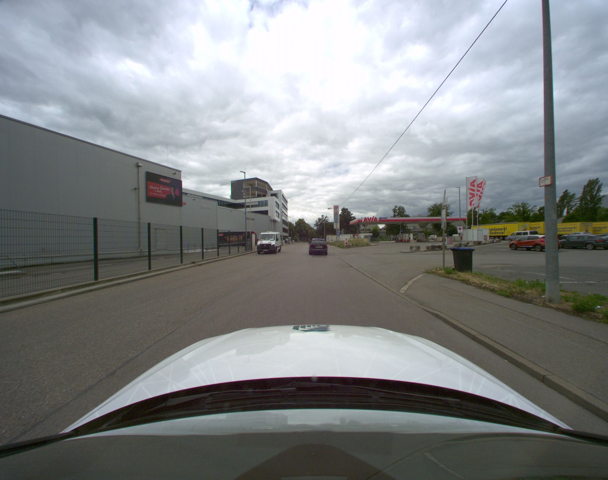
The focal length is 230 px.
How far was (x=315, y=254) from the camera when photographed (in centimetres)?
2217

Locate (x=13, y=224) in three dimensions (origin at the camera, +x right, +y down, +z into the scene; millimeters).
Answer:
(-19173, -878, 14798)

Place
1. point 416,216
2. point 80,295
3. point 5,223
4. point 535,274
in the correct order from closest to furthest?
point 80,295 < point 535,274 < point 5,223 < point 416,216

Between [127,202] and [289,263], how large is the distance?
17.6 meters

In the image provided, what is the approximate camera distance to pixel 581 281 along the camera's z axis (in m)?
7.29

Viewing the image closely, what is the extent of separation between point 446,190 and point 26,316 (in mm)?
13451

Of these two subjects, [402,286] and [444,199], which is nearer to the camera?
[402,286]

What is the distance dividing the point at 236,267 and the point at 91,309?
24.4ft

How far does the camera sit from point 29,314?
477 cm

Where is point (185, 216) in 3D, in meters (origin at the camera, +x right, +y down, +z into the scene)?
(-21.59, -3.79, 39.91)

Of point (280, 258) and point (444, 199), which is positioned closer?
point (444, 199)

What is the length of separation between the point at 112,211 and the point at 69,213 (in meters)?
2.80

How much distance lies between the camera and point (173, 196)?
2533 centimetres

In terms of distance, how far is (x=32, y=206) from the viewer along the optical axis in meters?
15.6

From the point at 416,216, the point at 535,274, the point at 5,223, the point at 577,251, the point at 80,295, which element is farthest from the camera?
the point at 416,216

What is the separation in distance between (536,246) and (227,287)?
95.0 feet

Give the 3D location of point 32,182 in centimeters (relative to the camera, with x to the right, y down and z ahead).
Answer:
(-1893, -380, 1562)

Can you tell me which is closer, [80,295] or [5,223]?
[80,295]

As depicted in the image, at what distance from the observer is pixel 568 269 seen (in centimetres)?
1033

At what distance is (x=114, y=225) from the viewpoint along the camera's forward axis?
20.1m

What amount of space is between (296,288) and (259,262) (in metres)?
8.38

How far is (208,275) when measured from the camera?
9897mm

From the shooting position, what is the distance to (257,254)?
2254 cm
